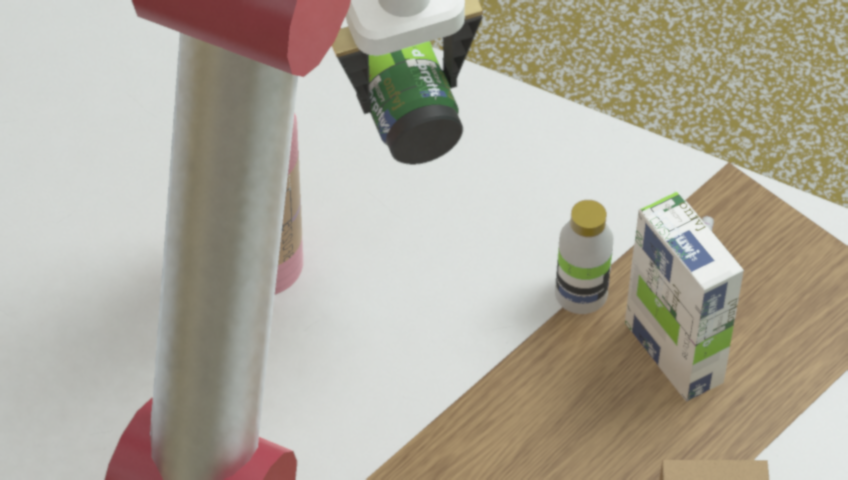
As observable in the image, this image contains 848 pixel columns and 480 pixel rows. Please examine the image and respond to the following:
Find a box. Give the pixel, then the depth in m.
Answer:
(682,295), 2.123 m

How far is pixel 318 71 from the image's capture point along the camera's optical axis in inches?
95.48

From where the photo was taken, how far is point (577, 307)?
7.397 feet

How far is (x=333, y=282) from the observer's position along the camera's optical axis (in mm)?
2280

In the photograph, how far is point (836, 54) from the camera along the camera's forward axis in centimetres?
368.7

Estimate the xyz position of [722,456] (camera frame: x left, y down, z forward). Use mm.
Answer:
(-245, 178, 2176)

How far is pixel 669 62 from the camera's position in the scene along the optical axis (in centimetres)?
367.5

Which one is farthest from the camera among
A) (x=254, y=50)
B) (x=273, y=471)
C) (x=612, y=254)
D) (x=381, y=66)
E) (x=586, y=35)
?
(x=586, y=35)

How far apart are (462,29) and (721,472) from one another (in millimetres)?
403

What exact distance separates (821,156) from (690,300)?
150.7cm

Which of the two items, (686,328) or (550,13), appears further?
(550,13)

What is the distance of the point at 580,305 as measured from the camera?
2.252m

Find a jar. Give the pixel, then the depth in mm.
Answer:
(413, 105), 2081 mm

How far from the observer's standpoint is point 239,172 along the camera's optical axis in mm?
1747

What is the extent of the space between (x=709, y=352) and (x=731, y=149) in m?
1.445

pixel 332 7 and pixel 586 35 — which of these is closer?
pixel 332 7

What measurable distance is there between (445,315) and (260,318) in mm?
431

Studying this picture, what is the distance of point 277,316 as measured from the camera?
225.8 centimetres

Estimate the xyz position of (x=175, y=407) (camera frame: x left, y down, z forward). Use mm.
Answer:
(178, 120, 1892)
